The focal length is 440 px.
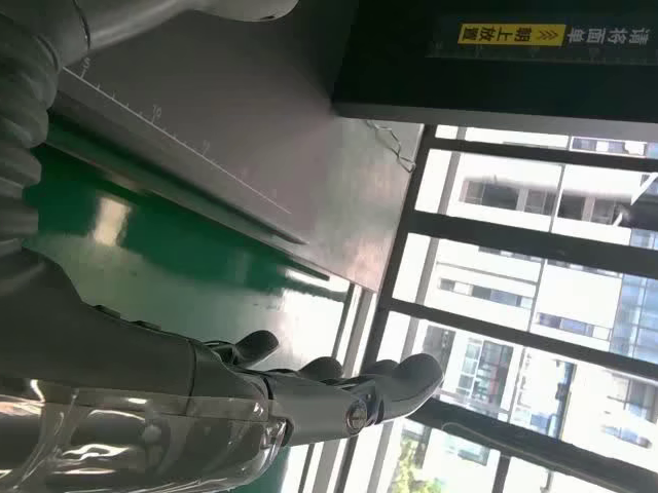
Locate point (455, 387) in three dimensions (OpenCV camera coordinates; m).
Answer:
(0.385, 0.429, 1.330)

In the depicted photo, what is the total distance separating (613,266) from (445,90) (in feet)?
3.60

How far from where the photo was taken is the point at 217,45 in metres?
0.24

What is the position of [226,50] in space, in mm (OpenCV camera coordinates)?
(-56, -107, 243)

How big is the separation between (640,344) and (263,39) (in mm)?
1298

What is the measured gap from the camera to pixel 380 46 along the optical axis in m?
0.34

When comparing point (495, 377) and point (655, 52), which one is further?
point (495, 377)

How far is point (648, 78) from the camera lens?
0.27 metres

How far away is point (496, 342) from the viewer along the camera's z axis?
128.7cm

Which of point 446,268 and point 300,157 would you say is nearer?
point 300,157

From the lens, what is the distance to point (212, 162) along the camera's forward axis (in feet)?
0.83

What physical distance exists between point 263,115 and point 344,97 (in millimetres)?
88

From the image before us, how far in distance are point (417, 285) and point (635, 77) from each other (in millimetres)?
1156

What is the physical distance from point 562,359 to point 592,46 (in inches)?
44.53

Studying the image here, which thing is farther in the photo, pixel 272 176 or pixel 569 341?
pixel 569 341

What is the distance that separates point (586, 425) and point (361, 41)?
1.25 metres

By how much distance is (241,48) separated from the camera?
0.826 ft

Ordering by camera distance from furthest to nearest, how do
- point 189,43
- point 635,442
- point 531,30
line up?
1. point 635,442
2. point 531,30
3. point 189,43

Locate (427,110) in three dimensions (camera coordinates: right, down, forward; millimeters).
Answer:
(70, -97, 316)

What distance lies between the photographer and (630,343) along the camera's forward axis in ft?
3.81

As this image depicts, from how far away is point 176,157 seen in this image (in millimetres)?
231

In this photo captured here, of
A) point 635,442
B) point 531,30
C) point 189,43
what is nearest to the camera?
point 189,43

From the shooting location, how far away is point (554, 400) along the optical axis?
4.003 feet
